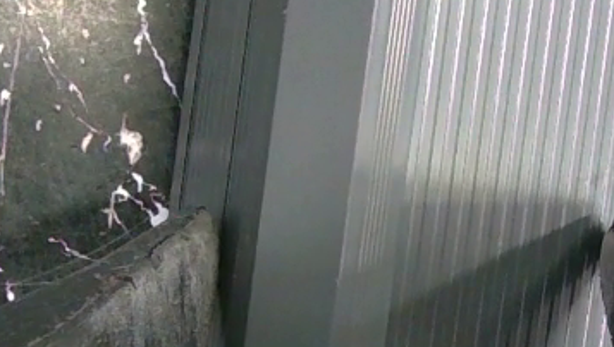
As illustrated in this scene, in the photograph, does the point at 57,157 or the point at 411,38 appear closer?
the point at 411,38

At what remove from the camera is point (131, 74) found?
20.4cm

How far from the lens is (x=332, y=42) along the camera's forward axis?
11.8cm

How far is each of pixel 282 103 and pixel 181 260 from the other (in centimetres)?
3.0

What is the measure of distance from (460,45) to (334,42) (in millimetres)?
23

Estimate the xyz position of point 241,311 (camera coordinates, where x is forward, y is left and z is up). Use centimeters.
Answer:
(13.0, 1.0, -2.3)

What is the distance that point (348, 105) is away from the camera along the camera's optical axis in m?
0.12

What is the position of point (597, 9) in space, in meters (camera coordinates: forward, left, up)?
(0.135, -0.055, 0.031)

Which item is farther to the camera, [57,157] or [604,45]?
[57,157]

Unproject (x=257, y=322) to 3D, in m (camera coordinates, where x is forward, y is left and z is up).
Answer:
(0.126, 0.008, -0.024)

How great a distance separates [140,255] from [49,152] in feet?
0.29

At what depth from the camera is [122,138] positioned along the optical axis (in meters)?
0.20

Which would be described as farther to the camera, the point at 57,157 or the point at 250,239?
the point at 57,157

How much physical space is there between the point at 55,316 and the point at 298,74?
5.0cm

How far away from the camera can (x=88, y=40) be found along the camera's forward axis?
7.84 inches

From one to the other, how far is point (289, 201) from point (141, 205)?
0.318 feet

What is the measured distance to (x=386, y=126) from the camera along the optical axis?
12.1 centimetres

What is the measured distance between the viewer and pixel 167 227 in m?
0.14

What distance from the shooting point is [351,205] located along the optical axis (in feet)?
0.39

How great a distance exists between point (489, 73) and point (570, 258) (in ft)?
0.14

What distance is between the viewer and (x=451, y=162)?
127 mm
